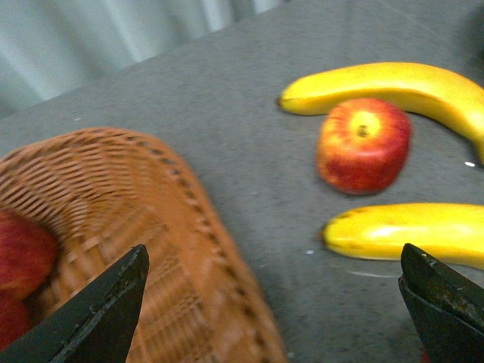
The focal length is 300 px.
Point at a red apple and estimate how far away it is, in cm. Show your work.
Location: (27, 246)
Edges: (28, 219), (28, 294)
Apparent span = 294 - 219 = 75 px
True span ≈ 5.5 cm
Distance = focal length * true span / apparent span = 300 * 5.5 / 75 = 22.0 cm
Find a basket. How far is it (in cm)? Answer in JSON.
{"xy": [110, 189], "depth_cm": 27.7}
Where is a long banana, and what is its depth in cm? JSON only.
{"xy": [434, 92], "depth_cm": 25.7}
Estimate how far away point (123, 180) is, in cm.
26.6
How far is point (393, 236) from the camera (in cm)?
19.3
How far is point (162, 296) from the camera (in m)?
0.219
